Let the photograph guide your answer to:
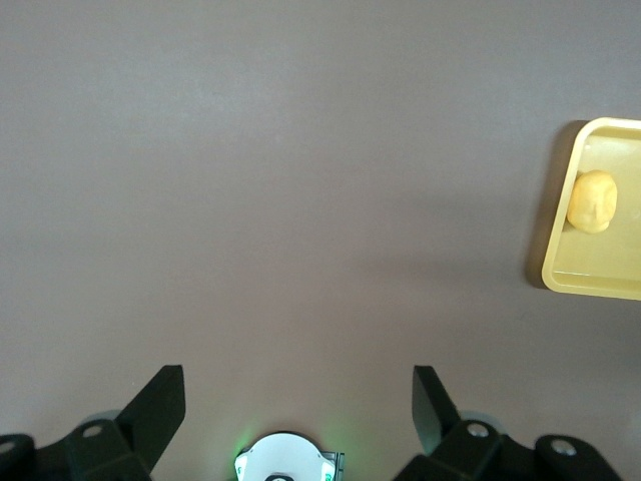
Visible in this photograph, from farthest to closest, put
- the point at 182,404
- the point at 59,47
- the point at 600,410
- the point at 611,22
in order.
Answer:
the point at 600,410 > the point at 59,47 > the point at 611,22 > the point at 182,404

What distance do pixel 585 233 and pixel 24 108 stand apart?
888mm

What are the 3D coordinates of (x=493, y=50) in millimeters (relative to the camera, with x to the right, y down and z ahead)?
(238, -272, 540)

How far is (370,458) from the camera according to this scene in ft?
2.350

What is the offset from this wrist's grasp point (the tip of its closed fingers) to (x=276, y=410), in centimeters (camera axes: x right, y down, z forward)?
(-7.4, 23.8, 53.6)

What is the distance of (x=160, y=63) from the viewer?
564mm

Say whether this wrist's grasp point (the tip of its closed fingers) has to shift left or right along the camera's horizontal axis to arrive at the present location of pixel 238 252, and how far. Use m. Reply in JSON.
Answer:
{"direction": "left", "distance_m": 0.127}

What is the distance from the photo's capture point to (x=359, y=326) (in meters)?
0.652

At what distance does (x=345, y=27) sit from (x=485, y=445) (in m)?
0.569

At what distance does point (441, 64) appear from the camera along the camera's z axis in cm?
54.8

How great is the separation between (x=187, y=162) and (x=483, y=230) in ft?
1.545

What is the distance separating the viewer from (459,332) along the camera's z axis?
0.647m

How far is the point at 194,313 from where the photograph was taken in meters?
0.660

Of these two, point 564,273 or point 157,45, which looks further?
point 564,273

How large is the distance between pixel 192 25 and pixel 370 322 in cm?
52.5

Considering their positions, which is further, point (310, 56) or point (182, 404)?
point (310, 56)

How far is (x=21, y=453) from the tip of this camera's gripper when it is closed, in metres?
0.094

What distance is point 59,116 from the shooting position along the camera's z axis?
59.0 cm

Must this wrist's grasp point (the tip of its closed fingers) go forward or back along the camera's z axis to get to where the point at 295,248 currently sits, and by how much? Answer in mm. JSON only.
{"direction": "forward", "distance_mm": 460}

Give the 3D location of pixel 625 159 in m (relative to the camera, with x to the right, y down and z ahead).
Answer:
(0.449, -0.126, 0.572)

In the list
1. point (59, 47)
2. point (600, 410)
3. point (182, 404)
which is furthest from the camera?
point (600, 410)

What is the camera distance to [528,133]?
1.856 ft

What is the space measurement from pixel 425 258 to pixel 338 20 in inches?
14.65

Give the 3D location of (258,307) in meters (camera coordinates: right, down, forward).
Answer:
(-0.109, 0.105, 0.652)

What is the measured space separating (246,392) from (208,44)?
22.47 inches

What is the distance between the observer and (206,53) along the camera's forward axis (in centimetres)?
55.8

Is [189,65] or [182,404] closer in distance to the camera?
[182,404]
